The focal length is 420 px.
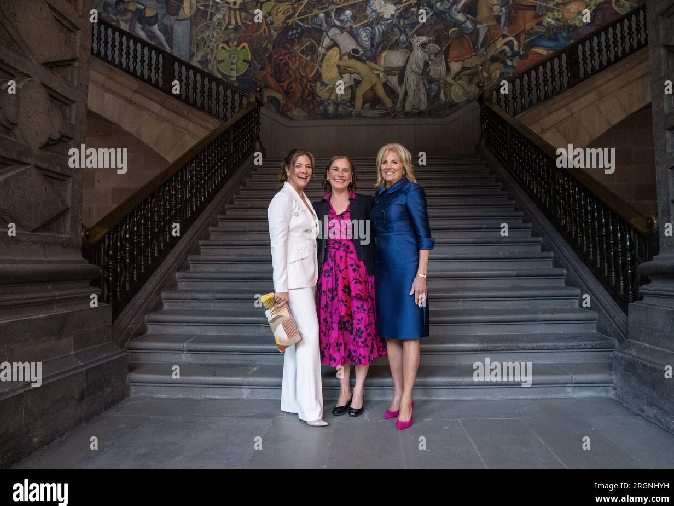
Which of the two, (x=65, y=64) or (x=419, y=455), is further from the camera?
(x=65, y=64)

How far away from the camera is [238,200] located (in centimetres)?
690

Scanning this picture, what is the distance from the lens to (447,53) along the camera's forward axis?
412 inches

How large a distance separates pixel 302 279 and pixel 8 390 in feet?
5.46

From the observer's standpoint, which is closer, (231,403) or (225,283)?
(231,403)

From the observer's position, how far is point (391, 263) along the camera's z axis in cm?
268

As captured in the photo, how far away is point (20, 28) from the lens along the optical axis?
2458 millimetres

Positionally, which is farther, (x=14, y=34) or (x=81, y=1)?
(x=81, y=1)

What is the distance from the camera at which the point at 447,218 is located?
6176mm

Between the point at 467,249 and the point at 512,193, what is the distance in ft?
6.12

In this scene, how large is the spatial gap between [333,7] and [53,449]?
1118cm

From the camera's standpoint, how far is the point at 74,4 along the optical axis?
291cm

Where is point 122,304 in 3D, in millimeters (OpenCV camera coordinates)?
(-2024, 490, 3944)

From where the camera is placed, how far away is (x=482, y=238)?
5.55 m

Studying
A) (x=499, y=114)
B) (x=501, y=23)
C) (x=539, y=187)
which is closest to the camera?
(x=539, y=187)

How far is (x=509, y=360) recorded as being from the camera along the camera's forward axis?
3.55m

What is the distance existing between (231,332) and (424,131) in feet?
27.5

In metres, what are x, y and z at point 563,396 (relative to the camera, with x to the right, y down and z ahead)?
(1.76, 1.11, 3.20)

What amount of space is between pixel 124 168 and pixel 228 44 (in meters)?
4.08

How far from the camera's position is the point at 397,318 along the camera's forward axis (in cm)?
264

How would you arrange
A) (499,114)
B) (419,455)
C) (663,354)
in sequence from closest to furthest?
1. (419,455)
2. (663,354)
3. (499,114)

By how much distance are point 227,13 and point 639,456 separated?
464 inches

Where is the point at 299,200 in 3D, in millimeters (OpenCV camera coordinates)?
(-248, -347, 2765)
